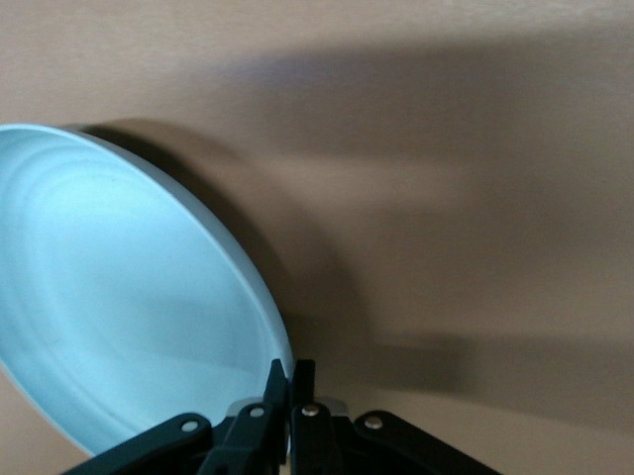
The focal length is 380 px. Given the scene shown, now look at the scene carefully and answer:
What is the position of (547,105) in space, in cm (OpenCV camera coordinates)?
(6.0, -3.5, 9.9)

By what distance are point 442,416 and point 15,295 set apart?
0.720 feet

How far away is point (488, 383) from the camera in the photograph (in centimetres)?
14.2

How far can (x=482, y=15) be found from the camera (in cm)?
9.7

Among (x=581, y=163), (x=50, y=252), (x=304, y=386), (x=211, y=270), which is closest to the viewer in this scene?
(x=581, y=163)

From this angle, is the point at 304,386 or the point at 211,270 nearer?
the point at 304,386

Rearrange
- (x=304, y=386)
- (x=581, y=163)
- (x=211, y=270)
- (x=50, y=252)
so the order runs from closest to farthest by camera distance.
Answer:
(x=581, y=163), (x=304, y=386), (x=211, y=270), (x=50, y=252)

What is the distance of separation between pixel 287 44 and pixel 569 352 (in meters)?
0.13

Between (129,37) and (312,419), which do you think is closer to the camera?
(312,419)

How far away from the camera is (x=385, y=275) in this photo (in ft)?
0.46

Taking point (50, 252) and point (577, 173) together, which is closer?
point (577, 173)

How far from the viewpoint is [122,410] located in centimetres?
21.2

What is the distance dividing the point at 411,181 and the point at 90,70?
5.16 inches

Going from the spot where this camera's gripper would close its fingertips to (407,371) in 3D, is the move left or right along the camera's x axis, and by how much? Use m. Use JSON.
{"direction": "right", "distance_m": 0.046}

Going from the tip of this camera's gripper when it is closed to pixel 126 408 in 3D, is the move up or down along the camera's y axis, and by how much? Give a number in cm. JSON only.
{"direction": "down", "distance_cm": 3.5}

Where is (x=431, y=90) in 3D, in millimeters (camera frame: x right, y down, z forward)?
(32, -42, 108)

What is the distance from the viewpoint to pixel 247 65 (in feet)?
0.41

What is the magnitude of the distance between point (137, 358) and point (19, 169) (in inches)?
4.22

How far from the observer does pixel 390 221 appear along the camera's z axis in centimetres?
12.9

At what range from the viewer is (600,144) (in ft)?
0.32

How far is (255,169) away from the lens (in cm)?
14.0

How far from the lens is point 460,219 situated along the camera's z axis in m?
0.12

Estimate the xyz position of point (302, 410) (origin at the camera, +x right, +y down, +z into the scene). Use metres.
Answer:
(-0.005, 0.052, 0.116)

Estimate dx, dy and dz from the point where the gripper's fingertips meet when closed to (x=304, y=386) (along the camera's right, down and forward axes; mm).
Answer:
(6, -7, -28)

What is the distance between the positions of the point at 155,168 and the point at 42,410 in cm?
16.3

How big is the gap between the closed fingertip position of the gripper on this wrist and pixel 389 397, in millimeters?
41

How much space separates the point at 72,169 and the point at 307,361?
127 mm
